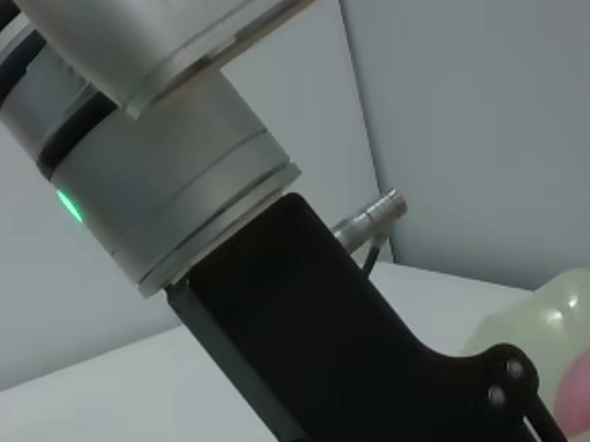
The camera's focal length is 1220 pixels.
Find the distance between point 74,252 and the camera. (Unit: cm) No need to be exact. 86 centimeters.
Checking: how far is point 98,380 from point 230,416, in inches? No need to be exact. 6 inches.
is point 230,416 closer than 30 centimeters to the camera Nope.
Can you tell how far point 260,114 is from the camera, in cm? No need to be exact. 93 centimeters.
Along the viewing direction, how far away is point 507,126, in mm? 811 millimeters.
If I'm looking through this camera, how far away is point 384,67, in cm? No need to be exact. 92 centimeters.
